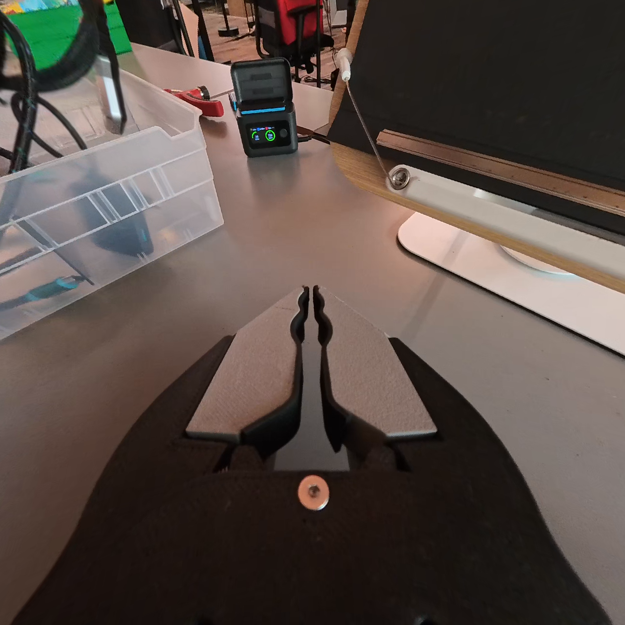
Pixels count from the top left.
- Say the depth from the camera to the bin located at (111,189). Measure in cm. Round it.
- It's roughly 19 centimeters from the lens.
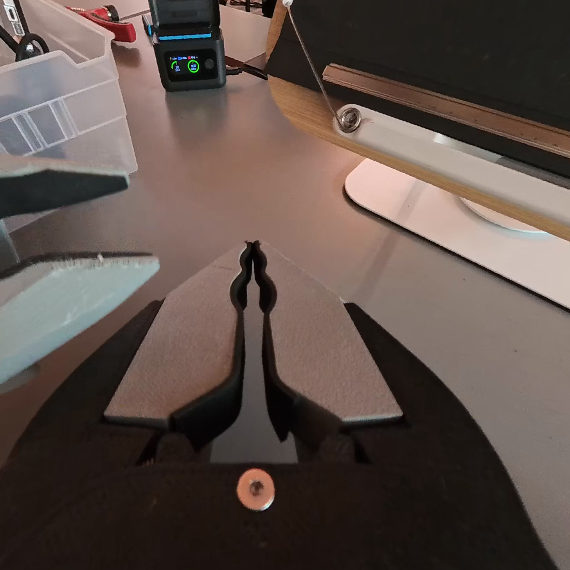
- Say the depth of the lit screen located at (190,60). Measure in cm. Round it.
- It's roughly 33 centimeters from the lens.
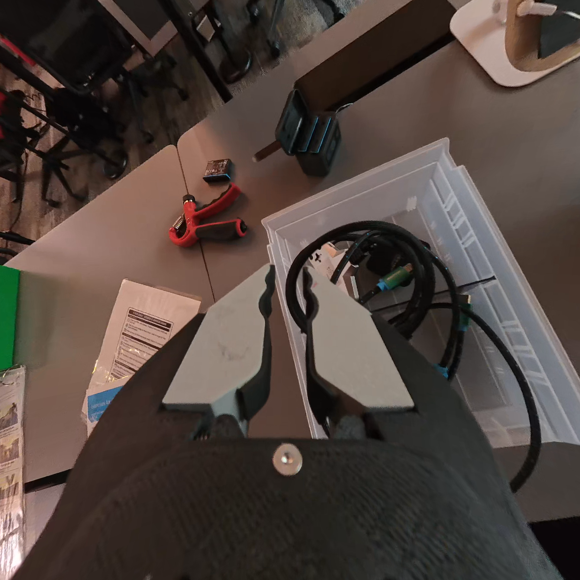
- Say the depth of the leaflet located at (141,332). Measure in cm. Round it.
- It's roughly 48 centimeters from the lens.
